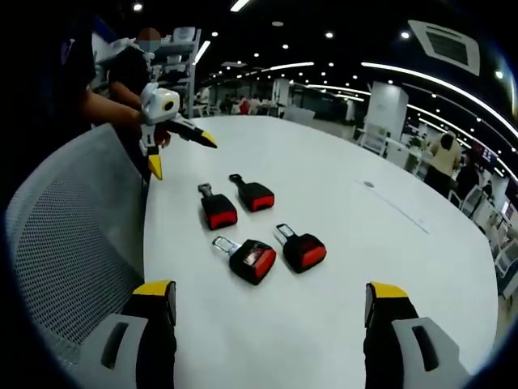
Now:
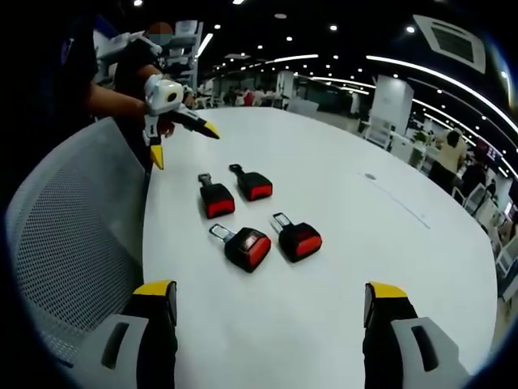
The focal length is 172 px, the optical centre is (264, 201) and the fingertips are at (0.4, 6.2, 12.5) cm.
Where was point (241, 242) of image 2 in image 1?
[246, 255]
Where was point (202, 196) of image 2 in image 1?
[204, 207]
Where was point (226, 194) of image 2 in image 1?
[228, 205]
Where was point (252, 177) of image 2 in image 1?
[254, 188]
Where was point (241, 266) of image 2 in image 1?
[247, 278]
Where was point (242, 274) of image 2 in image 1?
[247, 286]
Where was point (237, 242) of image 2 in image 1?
[242, 255]
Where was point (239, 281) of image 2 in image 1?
[244, 293]
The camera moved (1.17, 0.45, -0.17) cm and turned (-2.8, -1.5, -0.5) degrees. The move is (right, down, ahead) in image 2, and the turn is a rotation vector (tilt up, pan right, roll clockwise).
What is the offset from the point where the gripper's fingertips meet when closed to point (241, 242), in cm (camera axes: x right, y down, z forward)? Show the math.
In image 1: (246, 255)
Lens distortion: small
With the camera's turn undone = (246, 255) rotated by (2.8, 1.5, 0.5) degrees = (250, 246)
Parallax in x = 250 - 241 = 9 px, too small to triangulate
Estimated depth ≈ 21.9 cm
Right of the camera ≈ -3.0 cm
Down from the camera ≈ 5.5 cm
From the fingertips = (right, down, depth) - fingertips = (-3.0, 5.5, 21.9) - (0.4, 6.2, 12.5) = (-3.4, -0.7, 9.4) cm
Between the fingers? no
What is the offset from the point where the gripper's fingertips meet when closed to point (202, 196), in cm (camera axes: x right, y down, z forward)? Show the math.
In image 1: (204, 207)
Lens distortion: small
With the camera's turn undone = (204, 207) rotated by (2.8, 1.5, 0.5) degrees = (209, 198)
Parallax in x = 209 - 202 = 7 px, too small to triangulate
Estimated depth ≈ 28.6 cm
Right of the camera ≈ -10.7 cm
Down from the camera ≈ -0.8 cm
From the fingertips = (right, down, depth) - fingertips = (-10.7, -0.8, 28.6) - (0.4, 6.2, 12.5) = (-11.1, -7.0, 16.1) cm
Between the fingers? no
